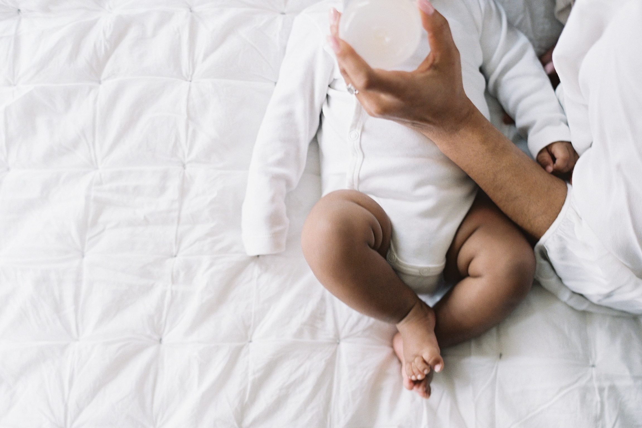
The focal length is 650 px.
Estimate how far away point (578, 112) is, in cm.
54.2
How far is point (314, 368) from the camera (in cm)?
56.5
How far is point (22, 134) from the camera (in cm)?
64.3
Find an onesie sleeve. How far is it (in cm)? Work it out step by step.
Location: (286, 136)
Edges: (254, 254), (316, 20)
Apparent size = √((316 - 254)² + (254 - 20)²) = 242 px
Real size ≈ 22.5 cm
Depth = focal length · real size / apparent size = 650 · 22.5 / 242 = 60.4 cm
